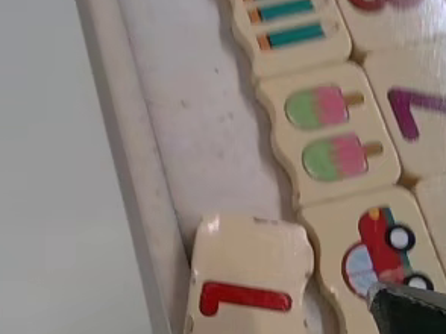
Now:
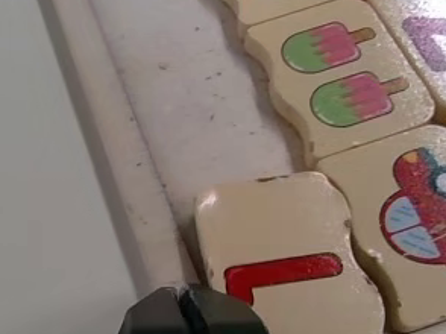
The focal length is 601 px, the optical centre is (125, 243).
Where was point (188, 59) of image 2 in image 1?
[207, 100]
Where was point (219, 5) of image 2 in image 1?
[237, 50]
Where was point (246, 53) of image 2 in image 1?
[256, 100]
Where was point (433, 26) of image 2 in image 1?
[411, 98]
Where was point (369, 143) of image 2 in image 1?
[343, 197]
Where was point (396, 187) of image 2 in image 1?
[359, 237]
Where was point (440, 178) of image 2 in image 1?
[394, 233]
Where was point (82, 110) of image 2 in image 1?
[114, 136]
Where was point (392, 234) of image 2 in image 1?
[349, 275]
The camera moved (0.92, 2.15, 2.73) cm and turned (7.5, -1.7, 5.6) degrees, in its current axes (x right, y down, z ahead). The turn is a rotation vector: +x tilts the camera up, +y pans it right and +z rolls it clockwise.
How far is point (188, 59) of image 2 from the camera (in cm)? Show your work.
Same point in image 1: (207, 100)
Lens distortion: small
Corrected for the turn = (207, 100) rotated by (-7.5, 1.7, -5.6) degrees = (213, 173)
Shift in y = 173 - 59 = 114 px
Pixels from centre = 173 - 243 = -70 px
Depth = (focal length * move down - pixels from centre * move ahead) / shift = (601 * 2.15 - (-70) * 2.73) / 114 = (1292.15 - (-191.1)) / 114 = 1483.25 / 114 = 13.0 cm
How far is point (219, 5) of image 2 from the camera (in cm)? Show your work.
Same point in image 1: (237, 50)
Lens distortion: small
Corrected for the turn = (237, 50) rotated by (-7.5, 1.7, -5.6) degrees = (236, 122)
Shift in y = 122 - 5 = 117 px
Pixels from centre = 122 - 243 = -121 px
Depth = (focal length * move down - pixels from centre * move ahead) / shift = (601 * 2.15 - (-121) * 2.73) / 117 = (1292.15 - (-330.33)) / 117 = 1622.48 / 117 = 13.9 cm
